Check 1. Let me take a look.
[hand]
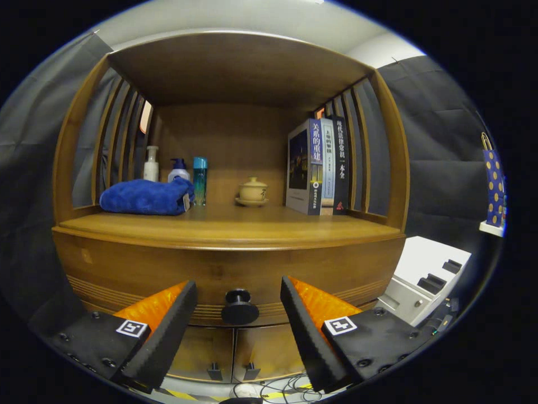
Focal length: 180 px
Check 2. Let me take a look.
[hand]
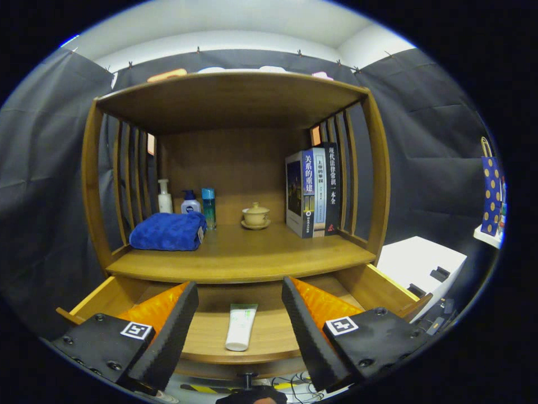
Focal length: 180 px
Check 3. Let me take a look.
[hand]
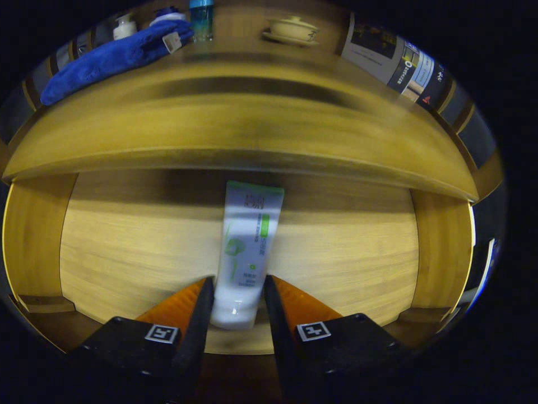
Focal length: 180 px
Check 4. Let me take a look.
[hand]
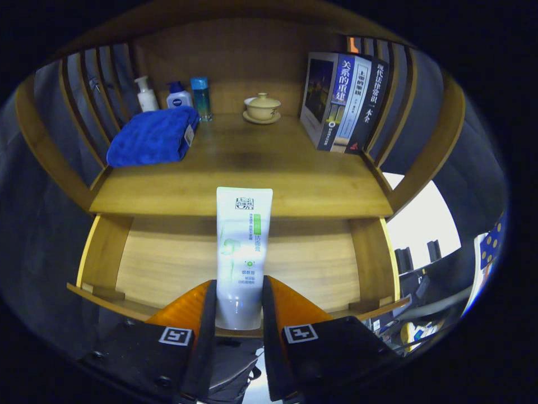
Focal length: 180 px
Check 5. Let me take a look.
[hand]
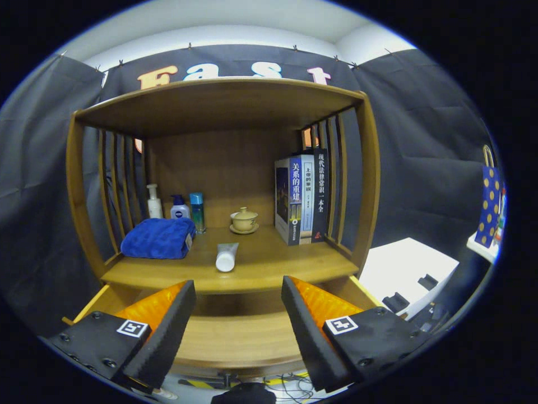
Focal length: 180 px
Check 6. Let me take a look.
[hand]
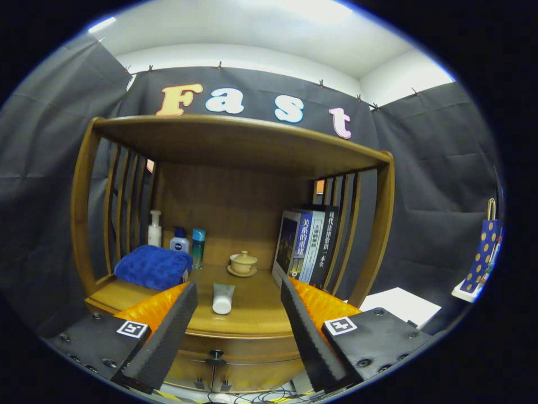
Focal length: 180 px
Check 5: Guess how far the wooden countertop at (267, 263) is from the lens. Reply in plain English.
The distance between the lens and the wooden countertop at (267, 263) is 39.2 cm.
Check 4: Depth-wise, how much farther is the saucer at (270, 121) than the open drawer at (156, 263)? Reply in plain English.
Relative to the camera, the saucer at (270, 121) is deeper than the open drawer at (156, 263) by 10.4 cm.
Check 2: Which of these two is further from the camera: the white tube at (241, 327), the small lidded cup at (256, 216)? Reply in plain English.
Comparing the small lidded cup at (256, 216) and the white tube at (241, 327), the more distant object is the small lidded cup.
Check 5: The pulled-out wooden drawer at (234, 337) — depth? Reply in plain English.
In camera coordinates, the pulled-out wooden drawer at (234, 337) has a depth of 28.2 cm.
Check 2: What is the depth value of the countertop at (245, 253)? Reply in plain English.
The countertop at (245, 253) sits 39.3 cm from the camera.
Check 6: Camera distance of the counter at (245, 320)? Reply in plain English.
The photo places the counter at (245, 320) at a depth of 30.0 cm.
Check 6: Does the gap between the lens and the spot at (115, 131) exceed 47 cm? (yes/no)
no
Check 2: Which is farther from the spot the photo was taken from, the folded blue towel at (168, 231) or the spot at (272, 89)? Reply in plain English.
Of the folded blue towel at (168, 231) and the spot at (272, 89), the one sitting further away is the folded blue towel at (168, 231).
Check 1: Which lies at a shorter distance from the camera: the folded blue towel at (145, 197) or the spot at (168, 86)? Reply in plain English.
Between the spot at (168, 86) and the folded blue towel at (145, 197), the nearer to the camera turns out to be the folded blue towel at (145, 197).
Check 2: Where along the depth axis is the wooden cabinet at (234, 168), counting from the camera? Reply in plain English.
The camera is separated from the wooden cabinet at (234, 168) by 63.7 cm.
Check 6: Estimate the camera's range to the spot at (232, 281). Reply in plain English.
Looking through the camera, the spot at (232, 281) is about 49.2 cm away.
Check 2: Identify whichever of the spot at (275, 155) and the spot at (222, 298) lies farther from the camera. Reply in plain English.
Measured from the camera, the farther of the spot at (275, 155) and the spot at (222, 298) is the spot at (275, 155).
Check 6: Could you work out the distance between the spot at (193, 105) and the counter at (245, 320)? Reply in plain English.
The straight-line distance between the spot at (193, 105) and the counter at (245, 320) is 115.4 cm.
